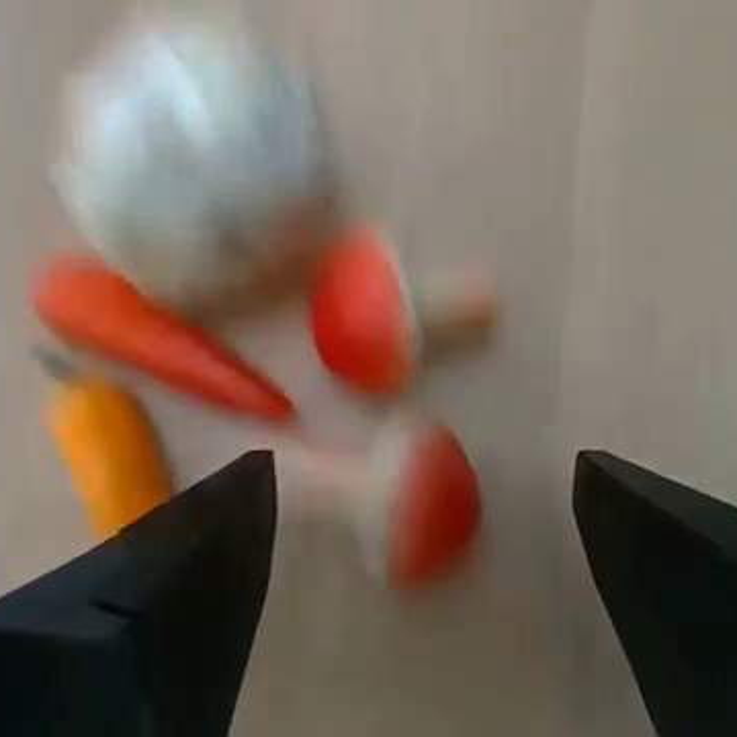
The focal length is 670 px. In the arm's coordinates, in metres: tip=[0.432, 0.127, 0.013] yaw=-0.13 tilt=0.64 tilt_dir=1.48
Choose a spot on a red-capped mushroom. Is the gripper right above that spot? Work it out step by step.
Red-capped mushroom: at (418, 502)
Spot straight below the gripper: (431, 494)
Offset right in the image ≈ -0.003 m
Offset up in the image ≈ -0.001 m
Image right, in the arm's axes = (cos(yaw), sin(yaw)) = (cos(-0.13), sin(-0.13)) = (0.992, -0.130)
Image up, in the arm's axes = (-sin(yaw), cos(yaw)) = (0.130, 0.992)
Move = offset right × image right + offset up × image up = -0.003 × (0.992, -0.130) + (-0.001) × (0.130, 0.992) = (-0.003, -0.001) m
Goal = tip + move = (0.432, 0.127) + (-0.003, -0.001) = (0.429, 0.126) m
Length of the move = √((-0.003)² + (-0.001)²) = 0.003 m
Lined up (within 0.02 m)? 0.003 < 0.02, so yes
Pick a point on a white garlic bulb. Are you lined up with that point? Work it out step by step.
White garlic bulb: at (193, 160)
Spot straight below the gripper: (431, 494)
Offset right in the image ≈ -0.036 m
Offset up in the image ≈ 0.047 m
Image right, in the arm's axes = (cos(yaw), sin(yaw)) = (cos(-0.13), sin(-0.13)) = (0.992, -0.130)
Image up, in the arm's axes = (-sin(yaw), cos(yaw)) = (0.130, 0.992)
Move = offset right × image right + offset up × image up = -0.036 × (0.992, -0.130) + 0.047 × (0.130, 0.992) = (-0.030, 0.051) m
Goal = tip + move = (0.432, 0.127) + (-0.030, 0.051) = (0.402, 0.178) m
Length of the move = √((-0.030)² + 0.051²) = 0.059 m
Lined up (within 0.02 m)? 0.059 ≥ 0.02, so no
